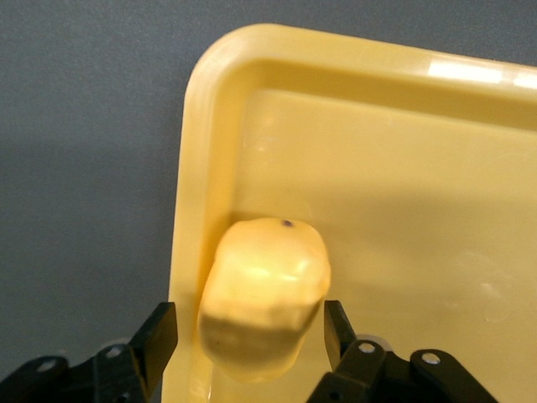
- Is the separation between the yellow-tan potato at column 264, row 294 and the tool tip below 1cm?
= nope
